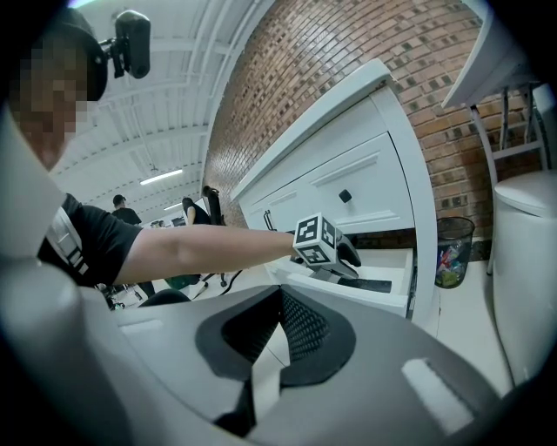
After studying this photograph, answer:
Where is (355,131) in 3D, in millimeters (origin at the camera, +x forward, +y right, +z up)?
(252, 180, 212)

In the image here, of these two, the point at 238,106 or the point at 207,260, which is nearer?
the point at 207,260

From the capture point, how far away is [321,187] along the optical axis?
38.8 cm

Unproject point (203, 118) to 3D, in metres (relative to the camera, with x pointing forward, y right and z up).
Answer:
(2.263, -1.711, 2.289)

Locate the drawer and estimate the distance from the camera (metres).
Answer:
(384, 300), 0.138 metres

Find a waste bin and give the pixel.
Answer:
(452, 248)

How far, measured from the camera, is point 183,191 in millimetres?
4352

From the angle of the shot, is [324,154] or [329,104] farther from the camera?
[324,154]

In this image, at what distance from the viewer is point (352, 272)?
0.282m

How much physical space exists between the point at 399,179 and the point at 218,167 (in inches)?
120.62

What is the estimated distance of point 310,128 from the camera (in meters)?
0.310

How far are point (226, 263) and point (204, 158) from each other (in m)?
4.121

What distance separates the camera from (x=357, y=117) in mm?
232

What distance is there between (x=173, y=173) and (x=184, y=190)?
1.111 metres

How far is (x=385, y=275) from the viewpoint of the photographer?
30.1 centimetres

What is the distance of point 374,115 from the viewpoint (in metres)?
0.202

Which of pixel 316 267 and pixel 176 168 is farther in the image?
pixel 176 168

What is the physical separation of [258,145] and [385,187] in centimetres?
134.1

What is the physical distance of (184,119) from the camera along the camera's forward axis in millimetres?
2056
